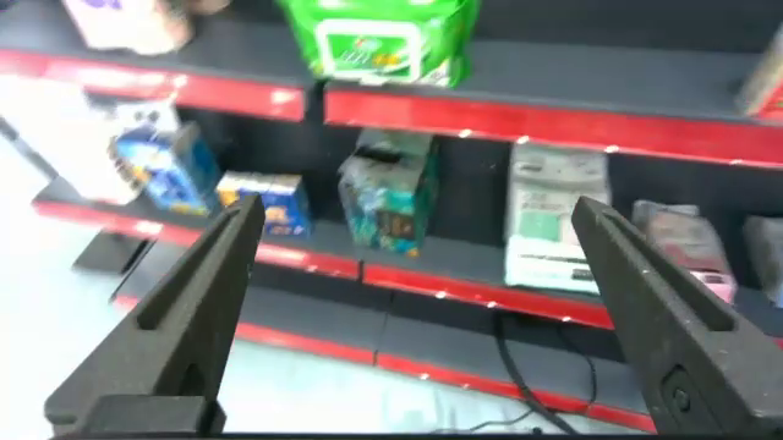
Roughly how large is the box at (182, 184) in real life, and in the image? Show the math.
Actual size ≈ 18.9 cm
Edges: (152, 130), (199, 214)
Size in pixels = √((199 - 152)² + (214 - 130)²) = 96 px
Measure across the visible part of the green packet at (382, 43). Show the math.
Actual size ≈ 18.5 cm
Edges: (299, 43), (465, 43)
Size in pixels = 465 - 299 = 166 px
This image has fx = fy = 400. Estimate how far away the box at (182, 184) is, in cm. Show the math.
Distance = focal length × actual size / size in pixels = 400 × 18.9 / 96 = 78.7 cm
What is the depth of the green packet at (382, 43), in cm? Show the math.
Distance = focal length × actual size / size in pixels = 400 × 18.5 / 166 = 44.6 cm
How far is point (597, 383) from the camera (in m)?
0.979
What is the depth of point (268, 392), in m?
1.163
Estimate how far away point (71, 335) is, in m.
1.261
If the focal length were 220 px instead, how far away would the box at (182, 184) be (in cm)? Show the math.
Distance = focal length × actual size / size in pixels = 220 × 18.9 / 96 = 43.3 cm
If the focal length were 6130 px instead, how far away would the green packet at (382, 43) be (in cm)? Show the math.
Distance = focal length × actual size / size in pixels = 6130 × 18.5 / 166 = 683.2 cm
